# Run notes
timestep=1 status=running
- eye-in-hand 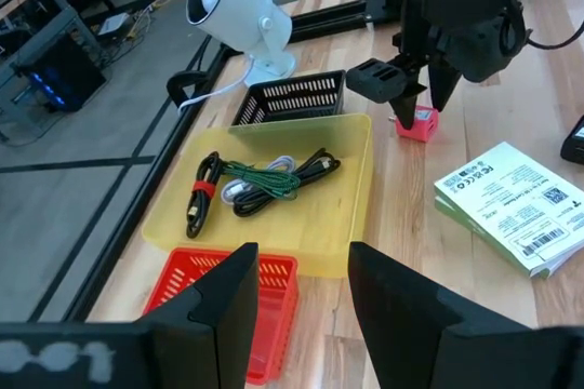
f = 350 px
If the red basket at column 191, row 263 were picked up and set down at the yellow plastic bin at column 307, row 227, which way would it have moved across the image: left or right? right
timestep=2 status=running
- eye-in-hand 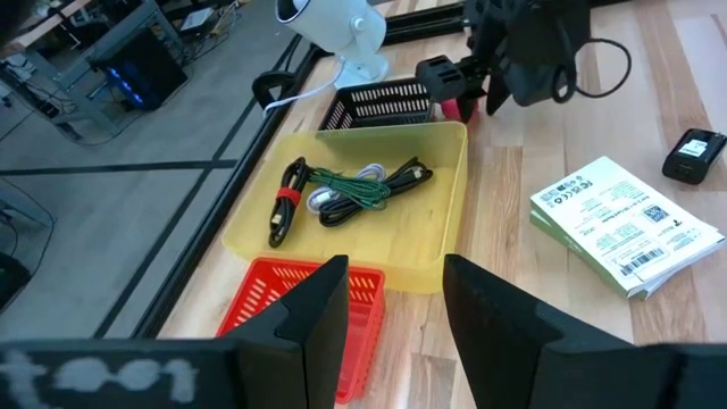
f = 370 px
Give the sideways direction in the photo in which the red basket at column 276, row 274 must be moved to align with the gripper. right
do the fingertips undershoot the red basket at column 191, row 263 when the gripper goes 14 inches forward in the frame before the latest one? No
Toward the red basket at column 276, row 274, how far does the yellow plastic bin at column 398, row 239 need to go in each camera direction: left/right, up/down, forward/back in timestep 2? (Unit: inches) 5.2 left / 1.4 down / 0.8 back
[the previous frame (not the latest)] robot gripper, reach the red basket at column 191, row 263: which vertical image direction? down
